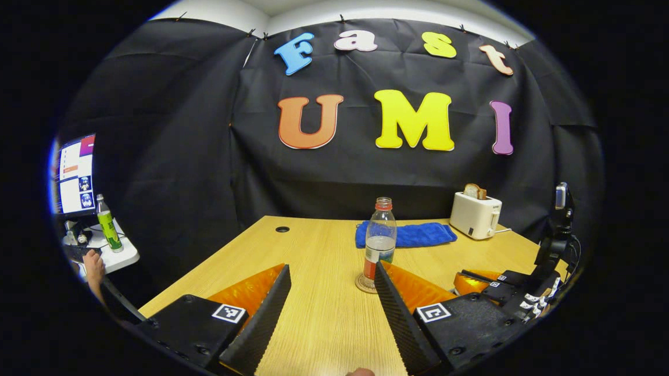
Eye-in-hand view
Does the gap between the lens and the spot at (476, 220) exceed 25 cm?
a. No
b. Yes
b
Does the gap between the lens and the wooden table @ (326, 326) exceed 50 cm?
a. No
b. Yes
a
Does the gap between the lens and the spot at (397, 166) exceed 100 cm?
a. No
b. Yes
a
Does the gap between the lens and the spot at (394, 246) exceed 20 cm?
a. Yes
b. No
a
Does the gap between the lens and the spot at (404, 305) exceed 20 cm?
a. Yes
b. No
b
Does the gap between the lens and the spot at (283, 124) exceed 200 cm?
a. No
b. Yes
a
